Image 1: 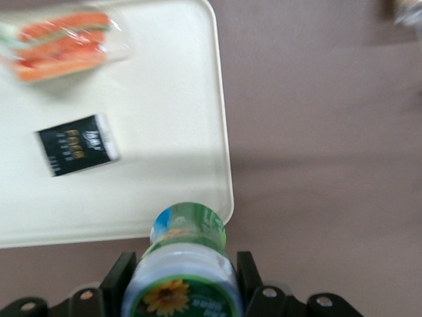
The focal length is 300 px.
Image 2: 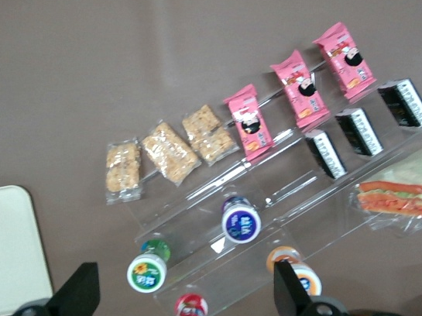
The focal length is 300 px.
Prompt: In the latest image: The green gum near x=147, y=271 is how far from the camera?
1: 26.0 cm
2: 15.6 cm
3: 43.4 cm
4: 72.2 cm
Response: 3: 43.4 cm

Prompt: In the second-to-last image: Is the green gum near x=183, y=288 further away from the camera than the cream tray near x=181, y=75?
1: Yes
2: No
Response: 2: No

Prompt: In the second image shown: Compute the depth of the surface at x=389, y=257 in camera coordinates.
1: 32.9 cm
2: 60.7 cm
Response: 2: 60.7 cm

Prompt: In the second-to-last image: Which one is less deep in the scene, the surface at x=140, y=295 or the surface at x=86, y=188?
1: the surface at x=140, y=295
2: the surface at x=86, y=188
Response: 1: the surface at x=140, y=295

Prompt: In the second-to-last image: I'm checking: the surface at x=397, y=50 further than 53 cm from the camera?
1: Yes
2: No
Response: 2: No

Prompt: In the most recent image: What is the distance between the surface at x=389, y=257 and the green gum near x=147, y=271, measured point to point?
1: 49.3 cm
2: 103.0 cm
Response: 1: 49.3 cm

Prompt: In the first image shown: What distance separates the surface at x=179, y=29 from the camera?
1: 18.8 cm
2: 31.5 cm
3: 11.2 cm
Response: 2: 31.5 cm

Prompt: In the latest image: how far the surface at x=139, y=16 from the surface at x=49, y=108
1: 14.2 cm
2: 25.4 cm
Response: 2: 25.4 cm

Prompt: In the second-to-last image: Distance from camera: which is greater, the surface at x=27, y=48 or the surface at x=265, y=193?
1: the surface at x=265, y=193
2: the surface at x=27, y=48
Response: 1: the surface at x=265, y=193

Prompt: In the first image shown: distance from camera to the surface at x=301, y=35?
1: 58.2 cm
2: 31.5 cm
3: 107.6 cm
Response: 2: 31.5 cm

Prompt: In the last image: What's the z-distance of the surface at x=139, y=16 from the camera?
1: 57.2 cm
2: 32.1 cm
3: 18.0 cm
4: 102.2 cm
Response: 1: 57.2 cm

